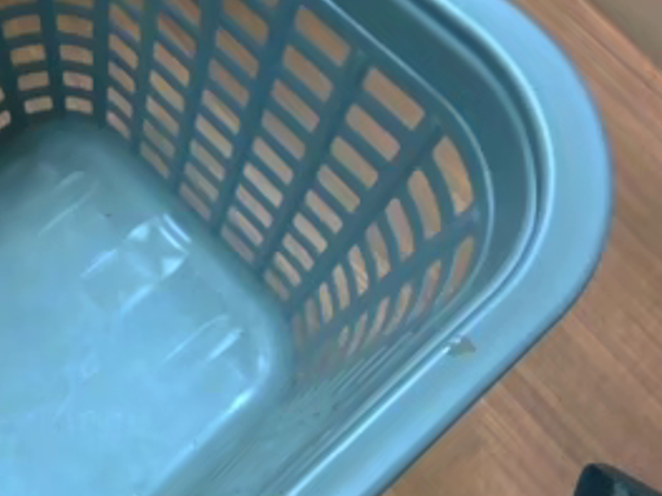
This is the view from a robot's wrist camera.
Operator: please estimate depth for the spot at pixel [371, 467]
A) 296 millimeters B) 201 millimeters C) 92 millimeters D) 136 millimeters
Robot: B)
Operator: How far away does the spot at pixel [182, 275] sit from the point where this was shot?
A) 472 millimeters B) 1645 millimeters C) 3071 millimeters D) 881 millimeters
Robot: A)
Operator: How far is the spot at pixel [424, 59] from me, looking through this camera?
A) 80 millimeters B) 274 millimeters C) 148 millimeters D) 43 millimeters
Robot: B)
